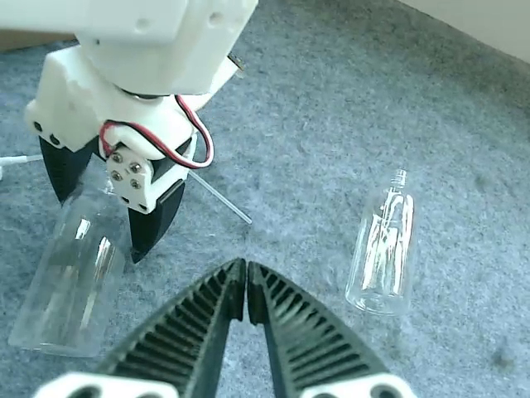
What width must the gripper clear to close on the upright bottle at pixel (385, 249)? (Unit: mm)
46 mm
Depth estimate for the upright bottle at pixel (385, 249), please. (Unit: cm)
29.0 cm
